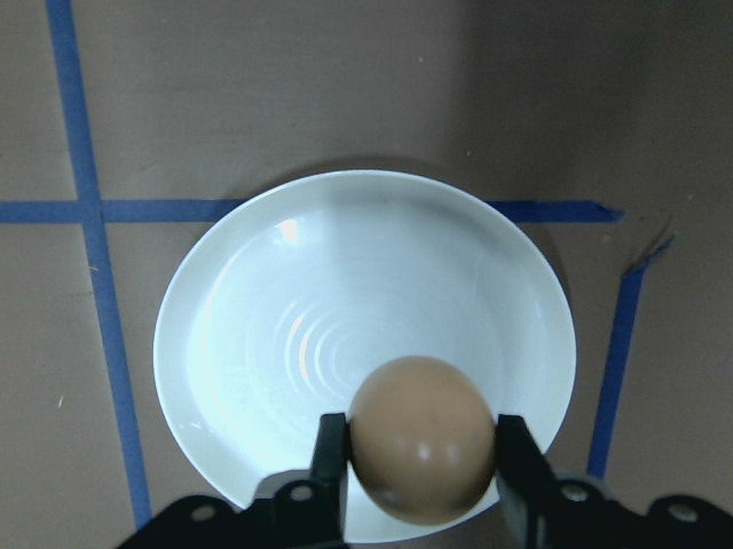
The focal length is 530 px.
Say the depth of the spot at (257,360). Use mm. A rough figure will do. Format: JSON Answer: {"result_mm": 244}
Straight-line distance, the round white plate at (286,319) to the brown egg at (420,437)? Use mm. A rough figure will do. Format: JSON Answer: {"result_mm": 118}
Is the brown egg at (420,437) further away from the camera than the round white plate at (286,319)? Format: JSON Answer: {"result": false}
Range to the spot at (543,439)? Use mm. A rough figure will do. Format: JSON Answer: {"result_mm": 244}
The spot at (506,431) — depth? Use mm. A rough figure will do. Format: JSON Answer: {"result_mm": 138}
The spot at (523,40) is how far from the camera? Use mm. A rough figure will do. Format: JSON Answer: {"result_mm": 206}
